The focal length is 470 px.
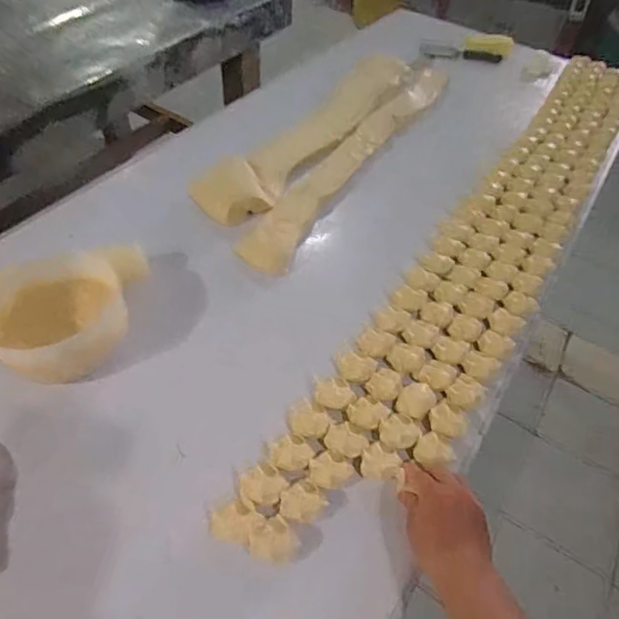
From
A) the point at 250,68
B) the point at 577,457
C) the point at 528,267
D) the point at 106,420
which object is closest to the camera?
the point at 106,420

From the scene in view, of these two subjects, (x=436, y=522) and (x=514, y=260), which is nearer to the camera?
(x=436, y=522)

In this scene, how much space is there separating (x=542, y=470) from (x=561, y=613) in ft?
1.243

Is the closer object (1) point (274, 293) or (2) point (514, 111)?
(1) point (274, 293)

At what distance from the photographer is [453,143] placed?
1.043 m

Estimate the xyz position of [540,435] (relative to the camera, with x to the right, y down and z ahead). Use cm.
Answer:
(73.1, 39.8, 150.1)

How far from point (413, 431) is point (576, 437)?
1096mm

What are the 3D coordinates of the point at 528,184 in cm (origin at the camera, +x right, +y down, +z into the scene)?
(44.8, -25.6, 97.1)

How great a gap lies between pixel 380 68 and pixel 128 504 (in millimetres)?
1150

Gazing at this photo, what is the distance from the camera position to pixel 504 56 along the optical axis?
1358 mm

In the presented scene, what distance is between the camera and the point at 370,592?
0.514 metres

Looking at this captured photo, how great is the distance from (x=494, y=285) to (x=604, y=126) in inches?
26.44

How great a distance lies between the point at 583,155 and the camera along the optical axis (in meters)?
1.059

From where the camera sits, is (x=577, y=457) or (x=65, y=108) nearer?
(x=65, y=108)

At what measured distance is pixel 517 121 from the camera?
1121 mm

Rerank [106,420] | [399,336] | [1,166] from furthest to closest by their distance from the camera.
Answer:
[1,166], [399,336], [106,420]

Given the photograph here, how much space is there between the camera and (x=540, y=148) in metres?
1.065

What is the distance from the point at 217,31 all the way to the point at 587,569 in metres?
1.841

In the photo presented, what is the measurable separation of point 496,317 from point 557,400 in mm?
1002

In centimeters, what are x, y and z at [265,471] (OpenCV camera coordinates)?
(-5.2, 19.3, 56.4)

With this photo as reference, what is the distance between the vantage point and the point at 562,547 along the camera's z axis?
1.371 m

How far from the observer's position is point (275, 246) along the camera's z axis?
79.9cm

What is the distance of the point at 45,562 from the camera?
500 mm
